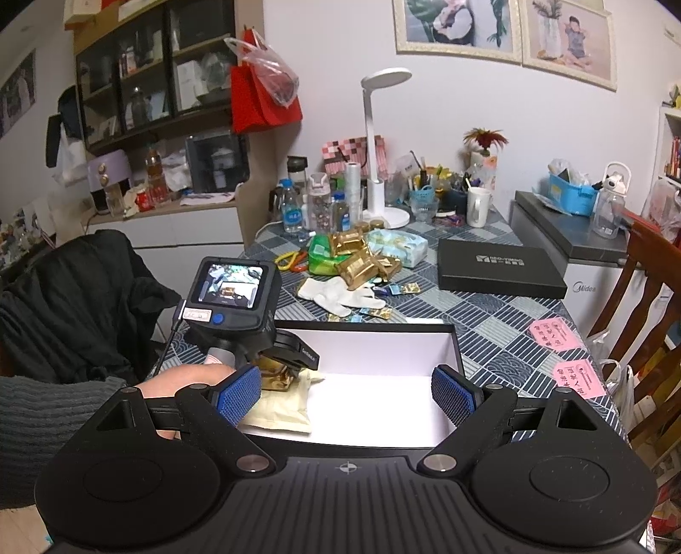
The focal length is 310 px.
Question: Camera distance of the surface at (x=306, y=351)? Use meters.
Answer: 0.343 meters

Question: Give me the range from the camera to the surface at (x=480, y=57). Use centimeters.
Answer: 92.9 centimeters

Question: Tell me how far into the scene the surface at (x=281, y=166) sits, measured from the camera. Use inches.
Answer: 51.6 inches

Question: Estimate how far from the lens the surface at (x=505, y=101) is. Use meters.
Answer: 1.012 meters

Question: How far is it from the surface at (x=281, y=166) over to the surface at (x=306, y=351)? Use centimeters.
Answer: 117.8 centimeters

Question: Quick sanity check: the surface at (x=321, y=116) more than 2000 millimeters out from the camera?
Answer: nope

